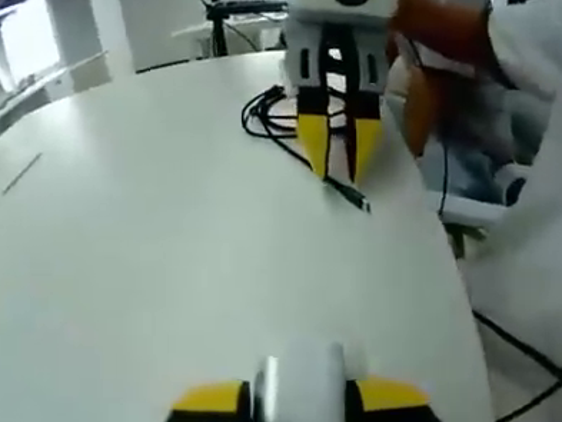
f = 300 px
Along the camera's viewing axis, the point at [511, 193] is 1.8 feet out.
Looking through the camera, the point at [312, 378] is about 0.3 feet away.
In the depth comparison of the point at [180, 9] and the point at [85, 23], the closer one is the point at [85, 23].
